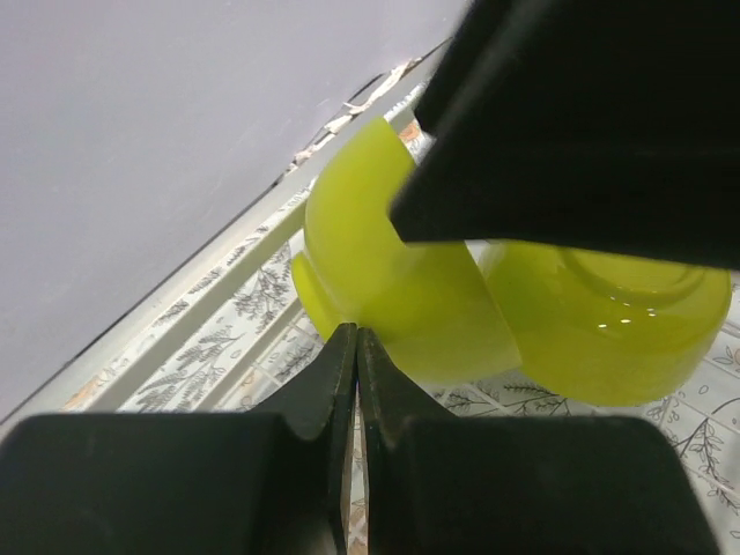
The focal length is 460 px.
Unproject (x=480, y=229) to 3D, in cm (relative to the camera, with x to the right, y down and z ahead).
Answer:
(2.7, -1.2, 10.1)

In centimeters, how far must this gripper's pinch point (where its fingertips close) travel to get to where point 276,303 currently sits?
15.1

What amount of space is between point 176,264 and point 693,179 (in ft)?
1.030

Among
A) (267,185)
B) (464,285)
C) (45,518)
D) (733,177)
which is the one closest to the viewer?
(45,518)

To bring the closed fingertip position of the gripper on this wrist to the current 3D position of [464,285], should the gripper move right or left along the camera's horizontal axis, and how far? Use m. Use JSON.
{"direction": "right", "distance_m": 0.032}

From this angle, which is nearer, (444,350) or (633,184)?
(633,184)

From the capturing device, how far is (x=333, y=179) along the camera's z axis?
6.12 inches

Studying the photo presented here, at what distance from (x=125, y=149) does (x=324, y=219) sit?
173mm

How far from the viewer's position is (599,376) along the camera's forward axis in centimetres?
19.2

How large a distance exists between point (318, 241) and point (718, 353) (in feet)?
0.827

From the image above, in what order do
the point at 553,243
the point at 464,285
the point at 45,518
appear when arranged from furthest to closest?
1. the point at 464,285
2. the point at 553,243
3. the point at 45,518

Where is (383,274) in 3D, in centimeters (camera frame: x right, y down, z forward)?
(0.7, -0.2, 13.9)

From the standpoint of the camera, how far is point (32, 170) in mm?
226

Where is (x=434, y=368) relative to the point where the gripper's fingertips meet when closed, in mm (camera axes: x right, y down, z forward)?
(27, 12, 7)

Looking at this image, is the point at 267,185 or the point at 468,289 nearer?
the point at 468,289

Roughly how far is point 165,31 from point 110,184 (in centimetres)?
9.1

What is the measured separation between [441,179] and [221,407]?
20.8cm

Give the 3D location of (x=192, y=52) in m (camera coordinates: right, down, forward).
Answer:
(-0.100, -0.136, 0.267)

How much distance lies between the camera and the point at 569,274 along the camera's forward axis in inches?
7.31

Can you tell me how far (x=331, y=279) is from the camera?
0.153 meters

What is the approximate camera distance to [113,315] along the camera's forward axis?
0.996 feet

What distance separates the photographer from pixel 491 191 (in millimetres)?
92

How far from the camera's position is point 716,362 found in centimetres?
25.7

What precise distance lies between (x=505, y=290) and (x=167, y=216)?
0.227m

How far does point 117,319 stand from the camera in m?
0.306

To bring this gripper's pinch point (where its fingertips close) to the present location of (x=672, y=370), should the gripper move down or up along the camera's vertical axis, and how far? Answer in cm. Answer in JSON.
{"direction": "down", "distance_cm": 1.9}

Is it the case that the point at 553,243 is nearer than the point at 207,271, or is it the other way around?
the point at 553,243
